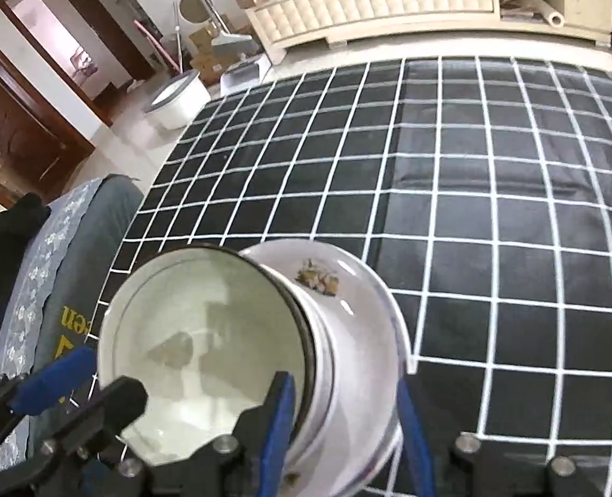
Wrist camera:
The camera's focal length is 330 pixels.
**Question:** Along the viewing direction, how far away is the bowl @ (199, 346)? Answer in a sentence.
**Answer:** I'd estimate 6.4 in.

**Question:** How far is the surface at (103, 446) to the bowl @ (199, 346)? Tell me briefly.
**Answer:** About 3.1 in.

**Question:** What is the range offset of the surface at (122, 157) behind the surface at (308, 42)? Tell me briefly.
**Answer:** Just about 9.7 in.

